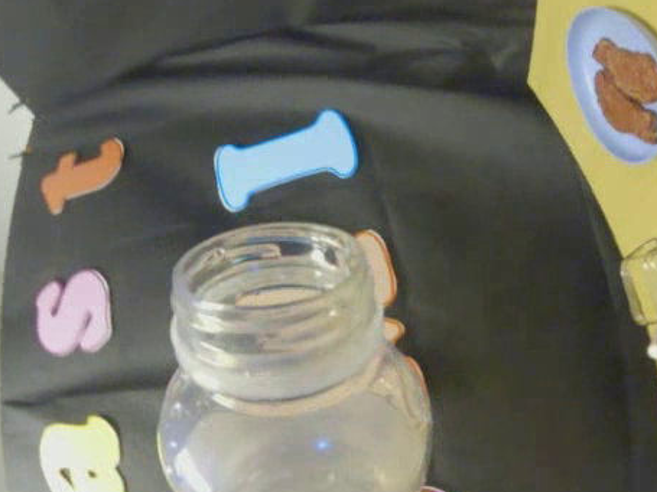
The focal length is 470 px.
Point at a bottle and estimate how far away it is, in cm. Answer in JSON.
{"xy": [295, 422], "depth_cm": 8.9}
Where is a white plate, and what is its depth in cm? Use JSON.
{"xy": [610, 25], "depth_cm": 35.4}
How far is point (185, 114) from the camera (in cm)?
104.5
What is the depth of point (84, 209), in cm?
102.1
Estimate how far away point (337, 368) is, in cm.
8.5
